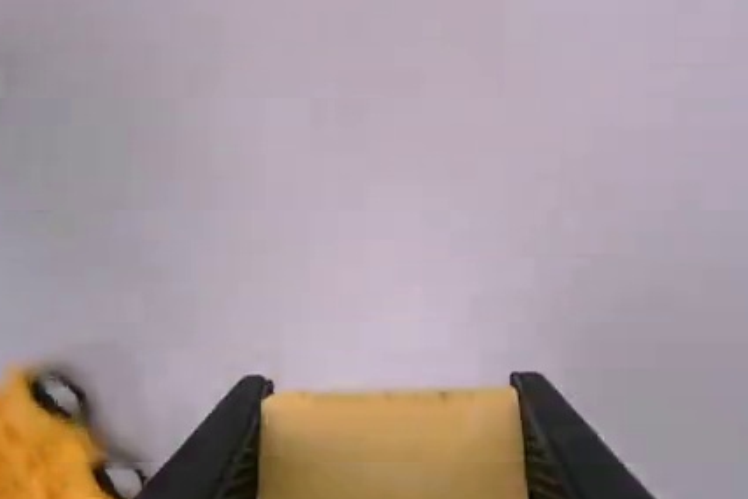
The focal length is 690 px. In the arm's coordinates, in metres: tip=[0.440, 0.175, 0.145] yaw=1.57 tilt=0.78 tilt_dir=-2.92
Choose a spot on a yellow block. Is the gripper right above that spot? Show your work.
Yellow block: pixel (395, 489)
Where the gripper would land: (401, 414)
Gap right in the picture ≈ 0.002 m
Gap up in the picture ≈ -0.008 m
Picture right, in the arm's axes = (cos(yaw), sin(yaw)) = (cos(1.57), sin(1.57)) = (0.001, 1.000)
Picture up, in the arm's axes = (-sin(yaw), cos(yaw)) = (-1.000, 0.001)
Move = gap right · picture right + gap up · picture up = 0.002 · (0.001, 1.000) + (-0.008) · (-1.000, 0.001) = (0.008, 0.002) m
Goal = tip + move = (0.440, 0.175) + (0.008, 0.002) = (0.448, 0.177) m
Distance to move = √(0.008² + 0.002²) = 0.008 m
Lined up (within 0.02 m)? 0.008 < 0.02, so yes
